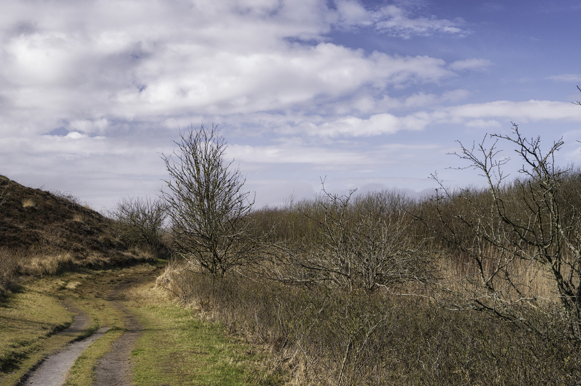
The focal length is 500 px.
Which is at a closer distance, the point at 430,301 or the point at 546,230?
the point at 430,301

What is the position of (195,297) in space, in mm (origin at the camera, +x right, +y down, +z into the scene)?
(-3018, 3316, 15375)

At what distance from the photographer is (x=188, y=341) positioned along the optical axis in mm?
11025

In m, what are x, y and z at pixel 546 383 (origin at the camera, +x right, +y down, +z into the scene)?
(2.27, 1.73, 4.79)

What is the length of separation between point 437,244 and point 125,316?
11.8 m

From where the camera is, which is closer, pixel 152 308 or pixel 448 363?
pixel 448 363

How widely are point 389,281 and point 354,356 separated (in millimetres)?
5062

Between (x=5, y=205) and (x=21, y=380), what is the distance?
87.4 ft

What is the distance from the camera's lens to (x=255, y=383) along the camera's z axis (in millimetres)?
7957

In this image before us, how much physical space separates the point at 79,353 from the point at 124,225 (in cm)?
2686

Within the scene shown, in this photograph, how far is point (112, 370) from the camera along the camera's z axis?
859cm

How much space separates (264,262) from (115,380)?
9.54 m

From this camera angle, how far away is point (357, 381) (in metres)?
7.00

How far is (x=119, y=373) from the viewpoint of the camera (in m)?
8.46

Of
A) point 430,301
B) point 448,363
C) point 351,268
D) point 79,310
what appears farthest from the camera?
point 79,310

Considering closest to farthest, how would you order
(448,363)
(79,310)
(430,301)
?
(448,363), (430,301), (79,310)

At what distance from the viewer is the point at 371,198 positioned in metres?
27.3

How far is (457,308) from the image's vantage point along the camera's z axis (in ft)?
22.6

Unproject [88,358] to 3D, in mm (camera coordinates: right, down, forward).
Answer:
(-4009, 3308, 9335)

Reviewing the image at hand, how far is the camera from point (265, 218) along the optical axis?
29.1m

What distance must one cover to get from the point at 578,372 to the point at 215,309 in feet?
33.4

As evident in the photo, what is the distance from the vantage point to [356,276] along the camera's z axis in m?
12.4

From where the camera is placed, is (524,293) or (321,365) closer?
(321,365)
